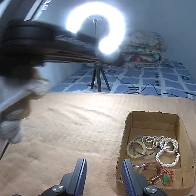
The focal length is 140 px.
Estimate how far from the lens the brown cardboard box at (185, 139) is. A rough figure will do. 32 cm
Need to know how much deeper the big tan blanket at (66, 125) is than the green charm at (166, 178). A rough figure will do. 27 cm
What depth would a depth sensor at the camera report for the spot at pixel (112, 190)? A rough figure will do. 27 cm
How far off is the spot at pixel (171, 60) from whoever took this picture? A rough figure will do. 149 cm
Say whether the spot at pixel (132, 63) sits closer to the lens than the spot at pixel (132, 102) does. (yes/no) no
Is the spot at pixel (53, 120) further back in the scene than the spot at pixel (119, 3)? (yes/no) no
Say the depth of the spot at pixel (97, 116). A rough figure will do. 56 cm
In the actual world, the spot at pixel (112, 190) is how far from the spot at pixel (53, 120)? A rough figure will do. 39 cm
